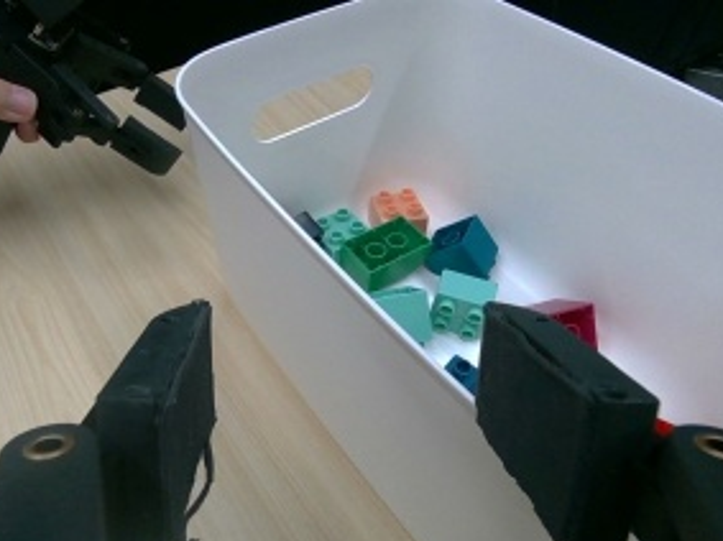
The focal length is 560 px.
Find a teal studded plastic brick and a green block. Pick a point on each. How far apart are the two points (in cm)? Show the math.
Teal studded plastic brick: pixel (466, 292), depth ≈ 30.9 cm
Green block: pixel (402, 299), depth ≈ 30.8 cm
Difference in the image plane ≈ 3.6 cm
Depth difference = 30.9 - 30.8 = 0.1 cm
Distance = sqrt(difference in the image plane^2 + depth difference^2) = sqrt(3.6^2 + 0.1^2) = 3.6 cm
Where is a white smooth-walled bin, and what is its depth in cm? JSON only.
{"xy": [657, 207], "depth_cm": 26.3}
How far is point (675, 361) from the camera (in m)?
0.282
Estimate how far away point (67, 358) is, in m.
0.331
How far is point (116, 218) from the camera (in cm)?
40.6
